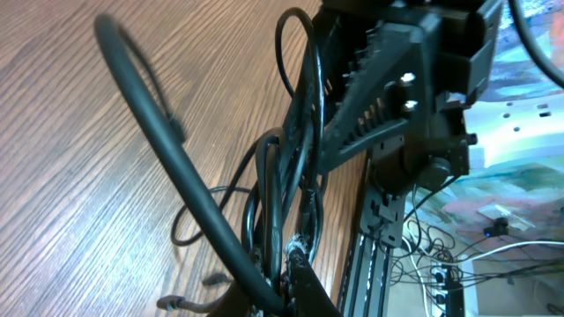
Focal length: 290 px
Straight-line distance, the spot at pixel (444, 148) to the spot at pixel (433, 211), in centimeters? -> Close to 137.7 cm.
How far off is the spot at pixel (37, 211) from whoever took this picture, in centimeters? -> The depth is 28.4 cm.
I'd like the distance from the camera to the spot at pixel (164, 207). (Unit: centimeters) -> It's about 33.1 cm away.
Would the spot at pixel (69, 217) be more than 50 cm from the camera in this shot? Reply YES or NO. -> NO
